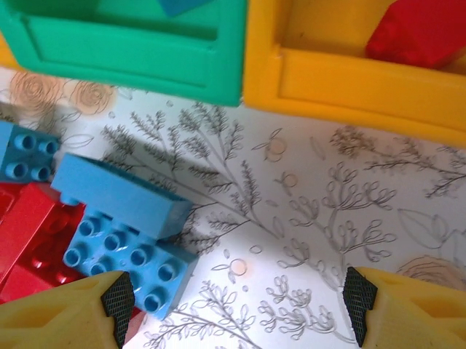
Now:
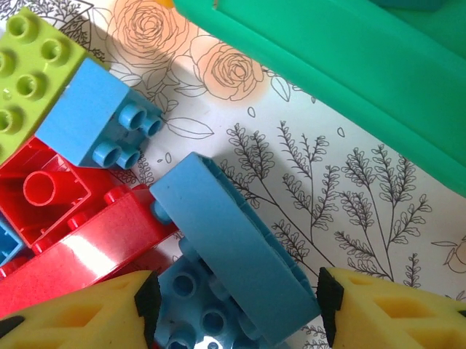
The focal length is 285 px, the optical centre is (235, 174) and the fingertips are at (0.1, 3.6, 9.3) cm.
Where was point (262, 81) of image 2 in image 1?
[112, 93]
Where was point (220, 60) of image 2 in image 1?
[83, 91]
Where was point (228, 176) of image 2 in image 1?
[110, 160]
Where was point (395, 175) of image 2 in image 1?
[212, 115]
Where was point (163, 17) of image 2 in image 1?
[41, 80]
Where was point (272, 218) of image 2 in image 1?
[147, 175]
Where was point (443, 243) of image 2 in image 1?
[259, 146]
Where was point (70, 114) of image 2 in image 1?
out of view
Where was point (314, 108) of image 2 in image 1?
[149, 96]
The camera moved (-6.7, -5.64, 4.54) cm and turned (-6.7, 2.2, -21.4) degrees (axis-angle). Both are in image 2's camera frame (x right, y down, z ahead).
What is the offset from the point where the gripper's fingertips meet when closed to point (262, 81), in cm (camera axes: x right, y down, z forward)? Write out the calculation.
In image 1: (112, 93)
Lens distortion: small
Corrected for the turn = (112, 93) rotated by (6.7, -2.2, 21.4) degrees = (140, 10)
Parallax in x = 140 - 262 = -122 px
Pixels from centre = 140 - 235 = -95 px
Depth = (focal length * move right - pixels from centre * move ahead) / parallax = (285 * (-6.7) - (-95) * 4.54) / (-122) = (-1909.5 - (-431.3)) / (-122) = -1478.2 / (-122) = 12.1 cm
Right of the camera = (x - centre x) * depth / focal length = (262 - 235) * 12.1 / 285 = 1.1 cm
Down from the camera = (y - centre y) * depth / focal length = (81 - 174) * 12.1 / 285 = -3.9 cm
From the fingertips = (right, down, depth) - fingertips = (1.1, -3.9, 12.1) - (0.1, 3.6, 9.3) = (1.0, -7.5, 2.8) cm
Would closing now pinch that exact spot? no
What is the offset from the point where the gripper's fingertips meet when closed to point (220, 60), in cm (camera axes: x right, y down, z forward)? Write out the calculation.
In image 1: (83, 91)
Lens distortion: small
Corrected for the turn = (83, 91) rotated by (6.7, -2.2, 21.4) degrees = (111, -5)
Parallax in x = 111 - 220 = -109 px
Pixels from centre = 111 - 235 = -124 px
Depth = (focal length * move right - pixels from centre * move ahead) / parallax = (285 * (-6.7) - (-124) * 4.54) / (-109) = (-1909.5 - (-562.96)) / (-109) = -1346.54 / (-109) = 12.4 cm
Right of the camera = (x - centre x) * depth / focal length = (220 - 235) * 12.4 / 285 = -0.7 cm
Down from the camera = (y - centre y) * depth / focal length = (60 - 174) * 12.4 / 285 = -5.0 cm
From the fingertips = (right, down, depth) - fingertips = (-0.7, -5.0, 12.4) - (0.1, 3.6, 9.3) = (-0.8, -8.6, 3.1) cm
Would closing now pinch that exact spot? no
